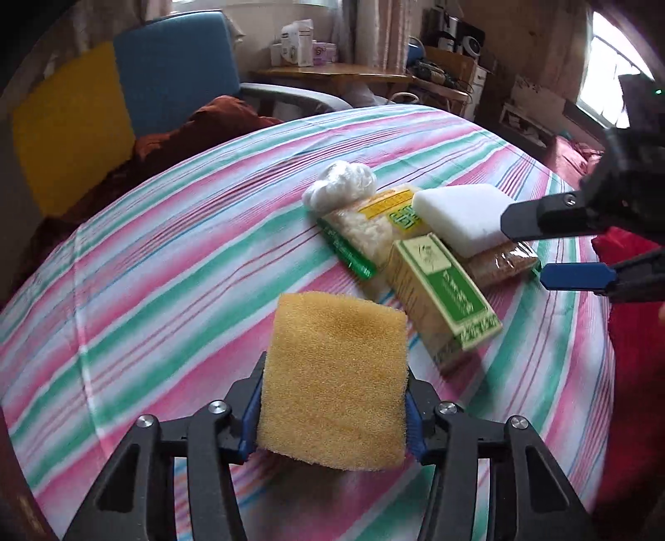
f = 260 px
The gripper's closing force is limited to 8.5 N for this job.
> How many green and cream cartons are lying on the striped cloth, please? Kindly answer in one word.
One
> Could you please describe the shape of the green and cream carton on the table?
A rectangular box
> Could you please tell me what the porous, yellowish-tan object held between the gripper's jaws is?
It is a sponge.
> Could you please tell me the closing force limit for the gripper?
8.5 N
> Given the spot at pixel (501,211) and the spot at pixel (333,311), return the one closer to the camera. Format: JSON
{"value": "spot at pixel (333,311)"}
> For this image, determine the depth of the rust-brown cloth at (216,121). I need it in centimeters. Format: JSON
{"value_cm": 28.8}
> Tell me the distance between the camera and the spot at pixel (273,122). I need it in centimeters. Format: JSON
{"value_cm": 33.7}
